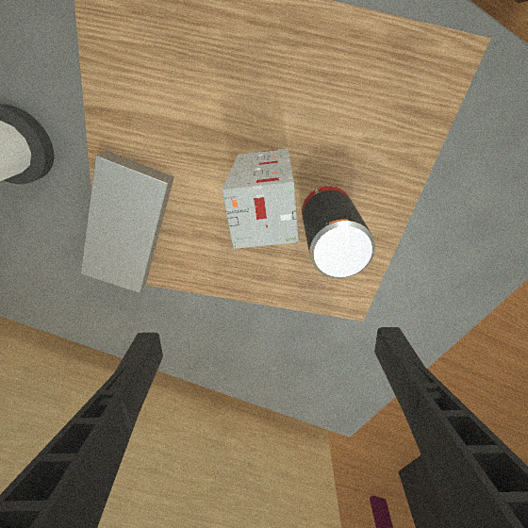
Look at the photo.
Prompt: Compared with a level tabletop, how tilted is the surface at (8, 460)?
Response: 90°

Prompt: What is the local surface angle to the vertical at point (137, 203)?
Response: 90°

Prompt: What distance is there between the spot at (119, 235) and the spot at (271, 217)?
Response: 24.2 cm

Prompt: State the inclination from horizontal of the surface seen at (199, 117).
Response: 0°

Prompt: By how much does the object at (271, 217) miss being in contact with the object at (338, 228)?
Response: 1.8 cm

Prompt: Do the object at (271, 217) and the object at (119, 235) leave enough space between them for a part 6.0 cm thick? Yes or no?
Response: yes

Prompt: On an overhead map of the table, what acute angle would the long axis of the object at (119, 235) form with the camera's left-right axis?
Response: 68°

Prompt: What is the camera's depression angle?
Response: 59°

